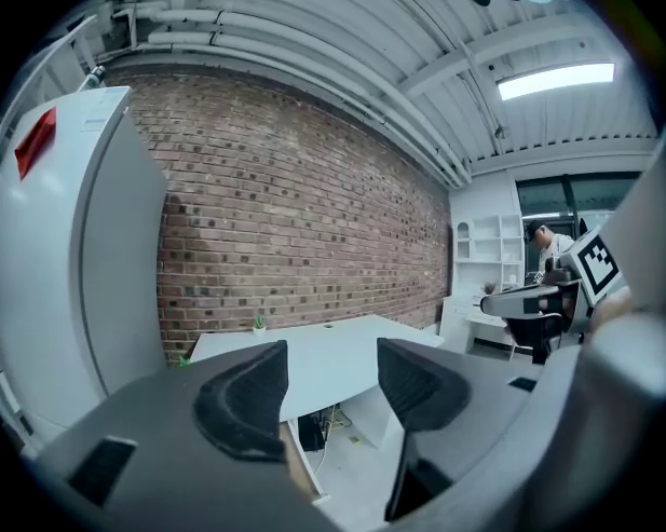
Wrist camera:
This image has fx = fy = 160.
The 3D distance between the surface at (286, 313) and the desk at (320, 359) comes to 40 centimetres.
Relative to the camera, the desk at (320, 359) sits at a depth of 62 centimetres.
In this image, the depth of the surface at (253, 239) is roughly 82 centimetres.
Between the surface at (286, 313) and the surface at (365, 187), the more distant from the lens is the surface at (365, 187).
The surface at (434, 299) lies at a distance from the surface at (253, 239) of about 230 centimetres.
